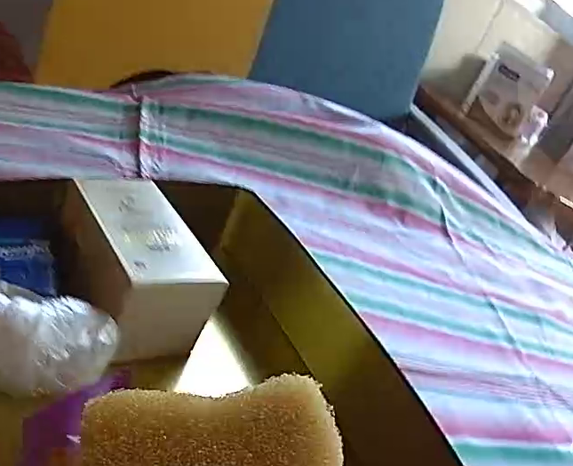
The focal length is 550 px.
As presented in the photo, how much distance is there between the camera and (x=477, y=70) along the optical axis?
1562 mm

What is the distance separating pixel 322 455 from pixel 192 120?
18.46 inches

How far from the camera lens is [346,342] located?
287 millimetres

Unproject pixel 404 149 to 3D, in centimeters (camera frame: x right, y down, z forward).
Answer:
(13.9, -10.3, 63.5)

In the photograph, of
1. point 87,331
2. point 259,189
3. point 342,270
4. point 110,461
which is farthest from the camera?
point 259,189

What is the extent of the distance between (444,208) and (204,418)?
585mm

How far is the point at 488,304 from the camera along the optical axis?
535mm

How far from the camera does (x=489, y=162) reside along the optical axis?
47.14 inches

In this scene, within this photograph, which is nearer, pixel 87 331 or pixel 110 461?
pixel 110 461

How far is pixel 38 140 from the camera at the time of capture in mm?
423

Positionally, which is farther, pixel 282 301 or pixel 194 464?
pixel 282 301

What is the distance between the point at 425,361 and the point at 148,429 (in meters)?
0.33

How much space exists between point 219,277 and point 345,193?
0.33 m

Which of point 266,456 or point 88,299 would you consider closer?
point 266,456

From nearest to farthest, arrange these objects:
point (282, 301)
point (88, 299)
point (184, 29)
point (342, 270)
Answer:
point (88, 299), point (282, 301), point (342, 270), point (184, 29)

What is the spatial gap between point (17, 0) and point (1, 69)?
6.54 inches

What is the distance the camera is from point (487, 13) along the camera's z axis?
4.818ft

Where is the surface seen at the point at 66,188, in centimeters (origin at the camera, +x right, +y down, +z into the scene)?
(-12.1, -3.0, 29.2)

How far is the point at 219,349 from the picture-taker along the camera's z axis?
30.1cm

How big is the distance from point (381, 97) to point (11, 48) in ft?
2.38

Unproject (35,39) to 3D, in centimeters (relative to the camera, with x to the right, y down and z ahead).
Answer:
(-42.0, -37.5, 86.8)

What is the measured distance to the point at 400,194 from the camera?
60.1cm

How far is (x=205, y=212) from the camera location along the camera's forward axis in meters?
0.35
